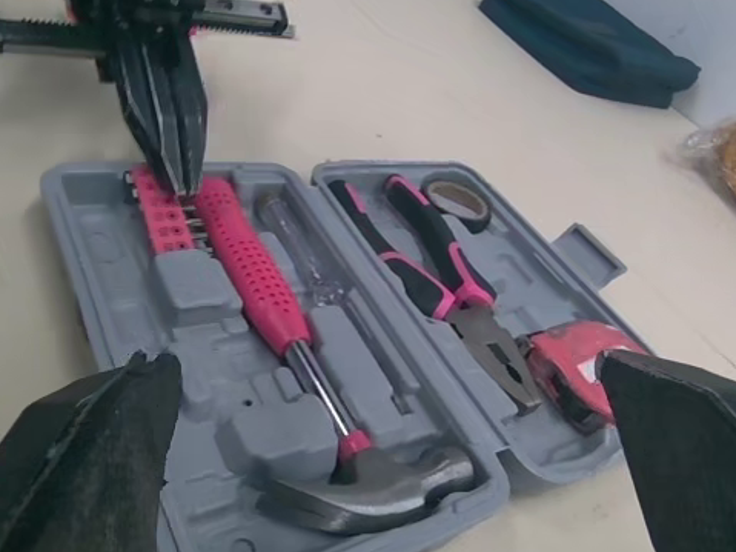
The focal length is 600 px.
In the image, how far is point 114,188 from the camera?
0.876ft

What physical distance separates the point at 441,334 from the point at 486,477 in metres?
0.070

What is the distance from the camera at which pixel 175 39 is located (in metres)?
0.280

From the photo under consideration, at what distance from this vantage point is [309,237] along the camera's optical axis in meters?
0.290

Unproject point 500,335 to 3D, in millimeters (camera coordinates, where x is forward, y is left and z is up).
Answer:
(282, -61, -27)

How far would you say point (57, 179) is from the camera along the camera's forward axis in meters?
0.250

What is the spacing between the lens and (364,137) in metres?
0.430

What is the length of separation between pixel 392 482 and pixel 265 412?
0.050 meters

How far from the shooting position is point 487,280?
12.58 inches

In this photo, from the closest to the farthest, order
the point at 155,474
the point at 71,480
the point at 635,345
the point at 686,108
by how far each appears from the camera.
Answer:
the point at 71,480, the point at 155,474, the point at 635,345, the point at 686,108

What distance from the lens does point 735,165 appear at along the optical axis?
2.089ft

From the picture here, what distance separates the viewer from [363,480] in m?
0.201

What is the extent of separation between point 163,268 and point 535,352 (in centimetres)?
17.0

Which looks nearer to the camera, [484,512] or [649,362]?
[649,362]

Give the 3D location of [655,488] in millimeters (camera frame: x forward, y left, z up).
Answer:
(83, -40, -29)

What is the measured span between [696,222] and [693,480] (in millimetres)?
556

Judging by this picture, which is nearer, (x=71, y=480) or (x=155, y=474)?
(x=71, y=480)

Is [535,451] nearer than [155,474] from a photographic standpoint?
No

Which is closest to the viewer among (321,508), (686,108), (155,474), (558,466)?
(155,474)

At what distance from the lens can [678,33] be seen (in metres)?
0.824

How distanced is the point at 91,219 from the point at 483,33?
617 millimetres

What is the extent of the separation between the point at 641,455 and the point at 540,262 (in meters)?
0.273

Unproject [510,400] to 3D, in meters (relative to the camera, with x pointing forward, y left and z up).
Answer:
(0.255, -0.060, -0.052)
